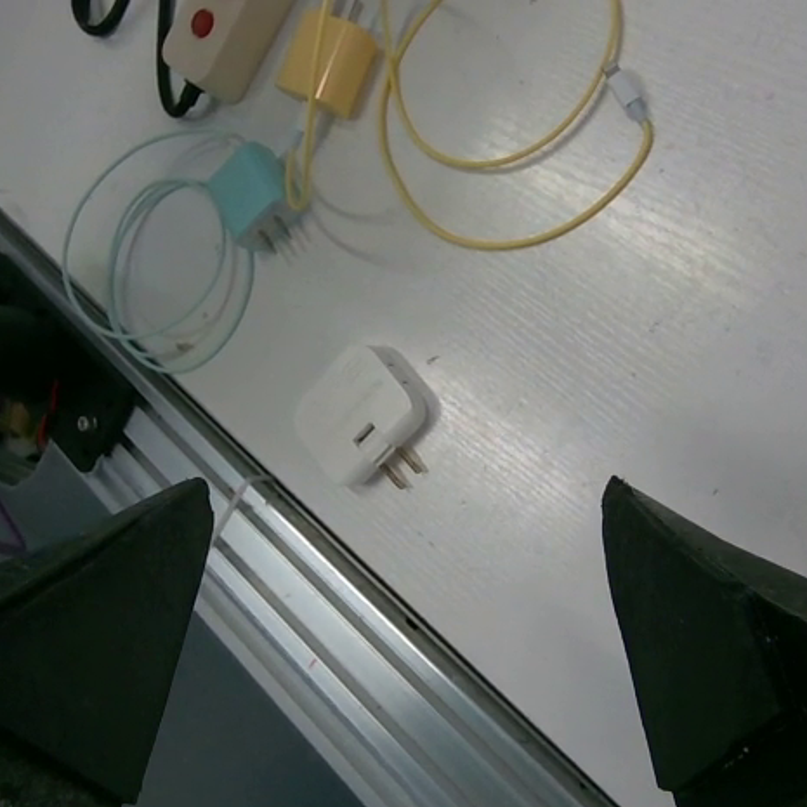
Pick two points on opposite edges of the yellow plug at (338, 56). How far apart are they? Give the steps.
Physical span ≈ 4.4 cm
Edge pixels: (292, 40), (370, 68)
Span in pixels = √((370 − 292)² + (68 − 40)²) = 83 px
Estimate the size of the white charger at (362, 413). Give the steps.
Physical span ≈ 7.0 cm
Edge pixels: (359, 484), (365, 347)
Span in pixels = √((365 − 359)² + (484 − 347)²) = 137 px
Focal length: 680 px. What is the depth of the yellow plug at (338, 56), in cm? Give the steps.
Distance from the camera = focal length × physical span ÷ span in pixels = 680 × 4.4 ÷ 83 = 36.0 cm
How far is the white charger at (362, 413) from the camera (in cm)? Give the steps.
Distance from the camera = focal length × physical span ÷ span in pixels = 680 × 7.0 ÷ 137 = 34.7 cm
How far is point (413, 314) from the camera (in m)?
0.353
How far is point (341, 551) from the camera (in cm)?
37.7
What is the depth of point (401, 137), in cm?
36.0
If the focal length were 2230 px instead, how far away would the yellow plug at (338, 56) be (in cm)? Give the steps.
Distance from the camera = focal length × physical span ÷ span in pixels = 2230 × 4.4 ÷ 83 = 118.2 cm
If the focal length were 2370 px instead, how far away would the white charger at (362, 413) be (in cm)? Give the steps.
Distance from the camera = focal length × physical span ÷ span in pixels = 2370 × 7.0 ÷ 137 = 121.1 cm
